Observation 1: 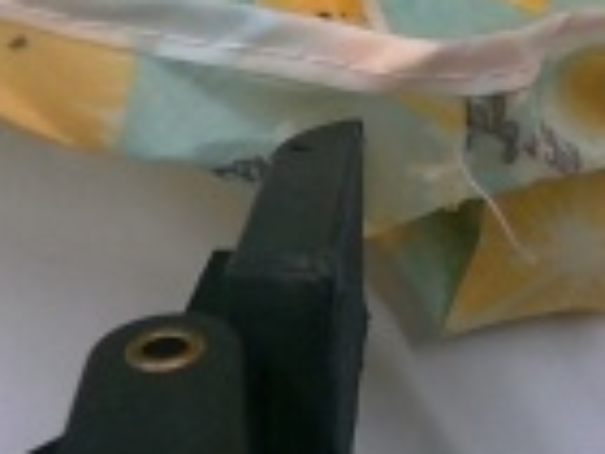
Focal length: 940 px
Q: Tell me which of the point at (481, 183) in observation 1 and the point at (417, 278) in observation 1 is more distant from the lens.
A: point at (417, 278) in observation 1
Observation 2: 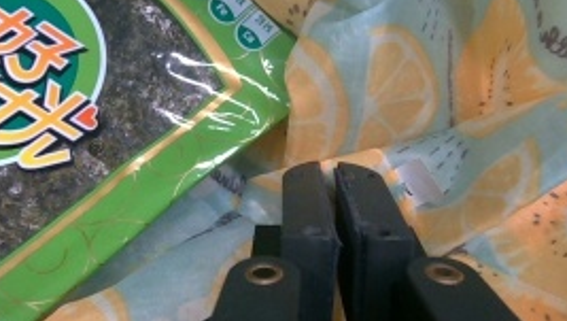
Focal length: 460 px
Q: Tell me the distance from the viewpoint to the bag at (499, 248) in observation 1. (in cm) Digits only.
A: 14.0
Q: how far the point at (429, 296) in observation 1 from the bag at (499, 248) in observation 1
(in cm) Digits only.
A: 1.7
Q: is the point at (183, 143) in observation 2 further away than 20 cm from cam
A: no
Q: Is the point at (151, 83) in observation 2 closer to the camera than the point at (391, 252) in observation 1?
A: yes
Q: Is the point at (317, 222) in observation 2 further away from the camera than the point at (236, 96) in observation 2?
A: no
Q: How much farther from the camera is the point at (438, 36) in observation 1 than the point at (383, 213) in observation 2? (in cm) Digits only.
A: 4.5
